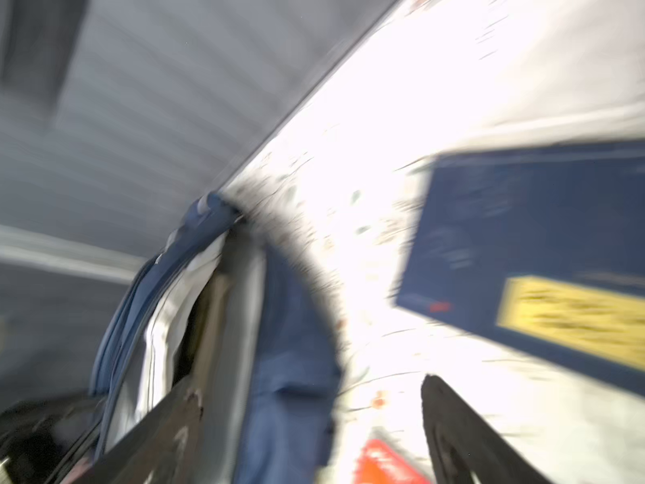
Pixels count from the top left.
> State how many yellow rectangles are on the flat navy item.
There is one yellow rectangle on it.
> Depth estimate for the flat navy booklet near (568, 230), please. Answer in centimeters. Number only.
17.0
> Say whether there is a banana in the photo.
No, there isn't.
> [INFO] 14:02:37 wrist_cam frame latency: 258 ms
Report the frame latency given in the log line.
258 ms
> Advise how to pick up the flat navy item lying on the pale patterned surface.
Grip it by an edge.
